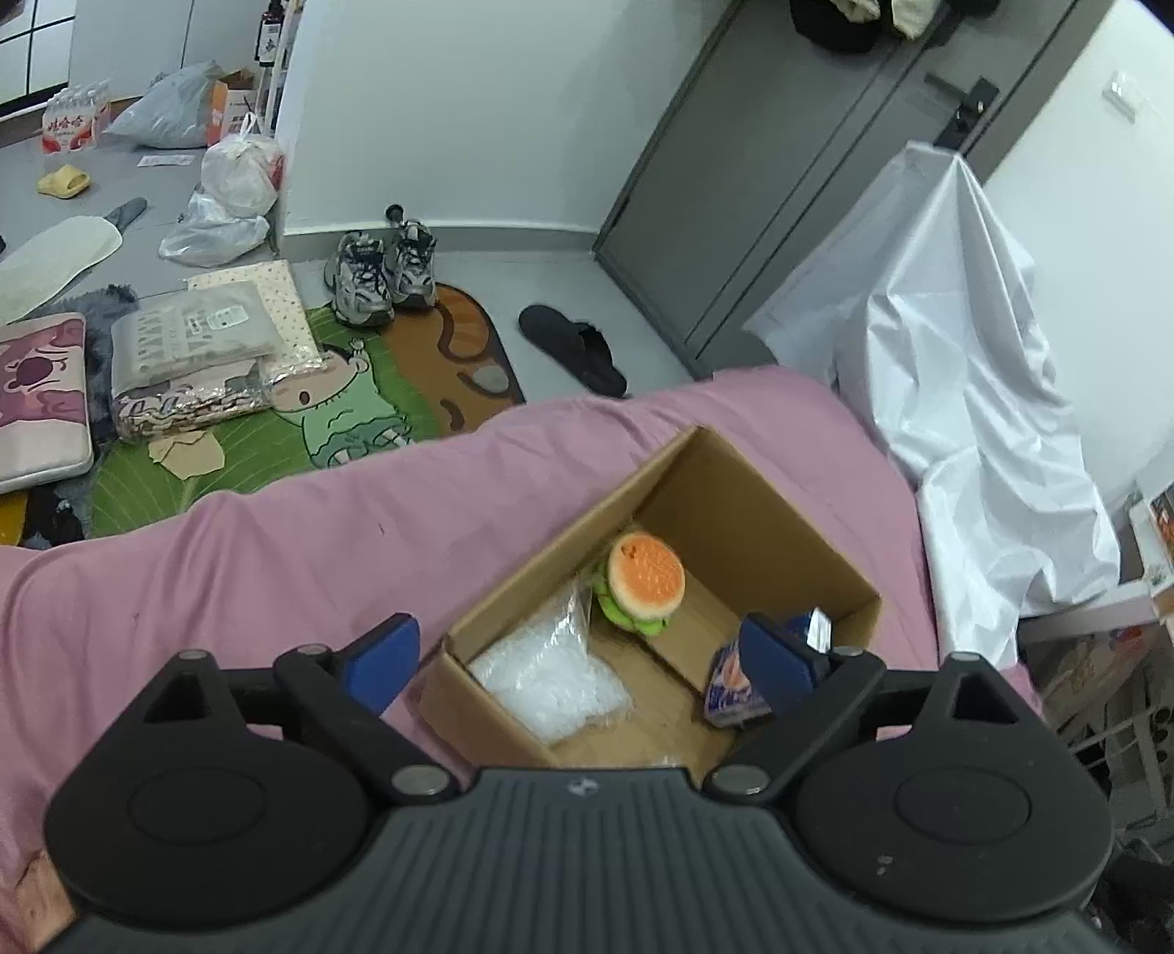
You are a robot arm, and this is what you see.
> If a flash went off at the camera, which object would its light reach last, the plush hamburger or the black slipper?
The black slipper.
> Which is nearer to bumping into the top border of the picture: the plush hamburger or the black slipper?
The black slipper.
